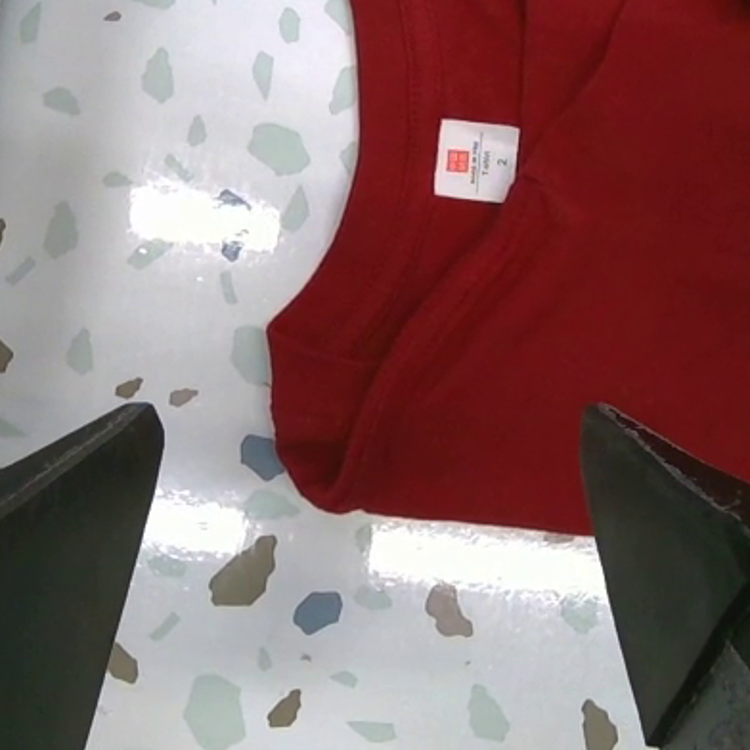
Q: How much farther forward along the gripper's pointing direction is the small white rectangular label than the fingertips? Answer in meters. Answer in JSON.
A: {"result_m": 0.113}
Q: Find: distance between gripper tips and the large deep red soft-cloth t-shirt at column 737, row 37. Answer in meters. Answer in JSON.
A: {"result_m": 0.188}
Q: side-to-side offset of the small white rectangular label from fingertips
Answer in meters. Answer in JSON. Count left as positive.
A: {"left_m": -0.032}
